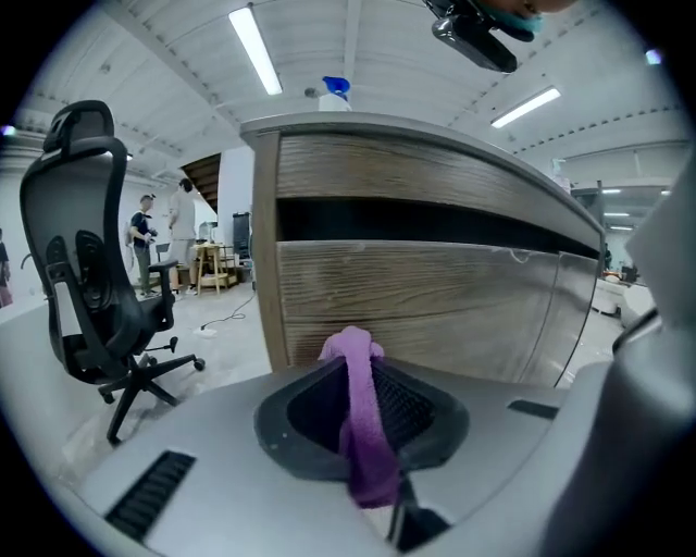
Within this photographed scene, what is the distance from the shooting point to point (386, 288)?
0.13 metres

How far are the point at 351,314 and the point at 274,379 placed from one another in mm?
70

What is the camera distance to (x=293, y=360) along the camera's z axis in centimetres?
13.5

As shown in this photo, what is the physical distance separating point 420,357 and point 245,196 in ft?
11.30

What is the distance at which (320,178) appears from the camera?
0.338ft

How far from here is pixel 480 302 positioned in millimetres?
140

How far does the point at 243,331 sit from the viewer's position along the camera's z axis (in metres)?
1.13

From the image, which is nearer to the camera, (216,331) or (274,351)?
(274,351)

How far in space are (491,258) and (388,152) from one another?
13.9cm

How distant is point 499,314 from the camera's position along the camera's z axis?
142 millimetres

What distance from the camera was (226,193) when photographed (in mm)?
2445

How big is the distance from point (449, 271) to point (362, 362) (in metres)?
0.10

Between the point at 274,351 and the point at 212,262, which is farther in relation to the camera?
the point at 212,262

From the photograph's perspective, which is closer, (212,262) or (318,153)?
(318,153)

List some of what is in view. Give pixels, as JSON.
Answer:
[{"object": "black office chair", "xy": [92, 282]}, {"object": "spray bottle", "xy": [335, 94]}, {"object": "cloth", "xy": [360, 424]}]

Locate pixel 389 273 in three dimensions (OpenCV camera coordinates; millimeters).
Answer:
(29, -3, 120)

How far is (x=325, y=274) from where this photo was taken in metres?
0.12

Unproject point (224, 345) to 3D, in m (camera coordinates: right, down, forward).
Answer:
(-0.877, 0.469, 0.926)
